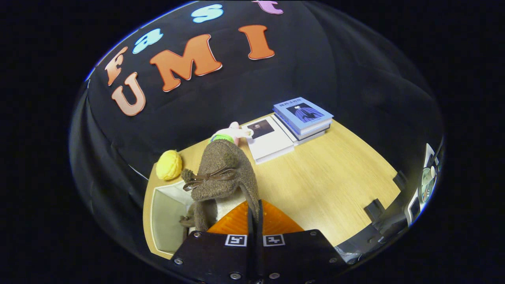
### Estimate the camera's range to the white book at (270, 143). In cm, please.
49.8 cm

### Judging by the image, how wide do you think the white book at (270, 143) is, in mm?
163 mm

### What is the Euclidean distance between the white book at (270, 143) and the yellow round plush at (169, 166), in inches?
18.4 in

